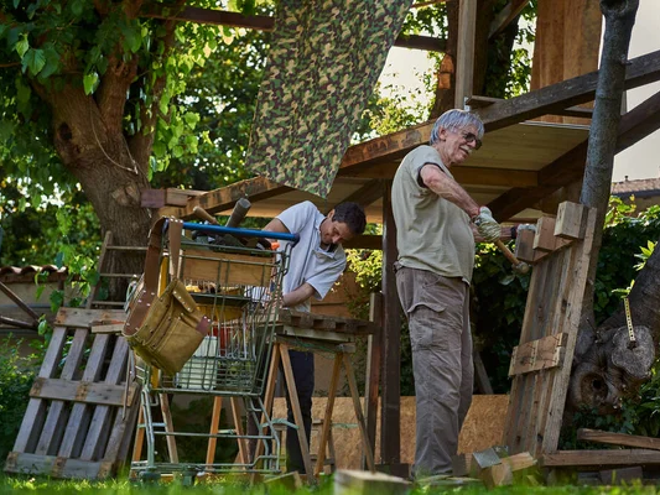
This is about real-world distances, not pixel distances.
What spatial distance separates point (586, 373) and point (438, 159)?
1443 mm

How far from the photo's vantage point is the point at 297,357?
23.5 ft

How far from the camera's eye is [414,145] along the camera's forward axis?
7.78m

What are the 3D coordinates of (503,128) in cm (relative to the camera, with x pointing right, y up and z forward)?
(114, 78, 780)

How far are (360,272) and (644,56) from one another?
14.2 ft

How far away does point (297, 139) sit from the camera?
27.7ft

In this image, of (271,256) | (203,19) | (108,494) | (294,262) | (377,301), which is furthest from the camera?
(203,19)

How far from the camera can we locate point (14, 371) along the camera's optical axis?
9904 mm

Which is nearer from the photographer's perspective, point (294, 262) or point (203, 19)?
point (294, 262)

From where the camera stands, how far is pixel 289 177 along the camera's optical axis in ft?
27.2

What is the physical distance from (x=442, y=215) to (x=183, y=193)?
4498 millimetres

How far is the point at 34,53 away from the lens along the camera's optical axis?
9206 millimetres

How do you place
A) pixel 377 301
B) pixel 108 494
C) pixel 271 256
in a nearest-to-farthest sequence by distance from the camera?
1. pixel 108 494
2. pixel 271 256
3. pixel 377 301

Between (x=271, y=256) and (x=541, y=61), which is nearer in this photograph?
(x=271, y=256)

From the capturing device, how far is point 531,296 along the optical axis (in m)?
6.67

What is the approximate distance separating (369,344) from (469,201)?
130 inches

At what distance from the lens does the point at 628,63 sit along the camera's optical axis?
6.79 metres

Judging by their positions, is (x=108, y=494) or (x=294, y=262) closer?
(x=108, y=494)

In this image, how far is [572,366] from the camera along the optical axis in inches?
253

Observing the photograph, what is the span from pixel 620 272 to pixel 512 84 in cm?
480

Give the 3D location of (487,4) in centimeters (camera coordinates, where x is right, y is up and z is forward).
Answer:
(165, 255, 1248)

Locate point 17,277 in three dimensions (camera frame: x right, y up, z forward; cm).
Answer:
(-436, -42, 1668)

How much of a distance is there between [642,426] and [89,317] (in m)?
4.27
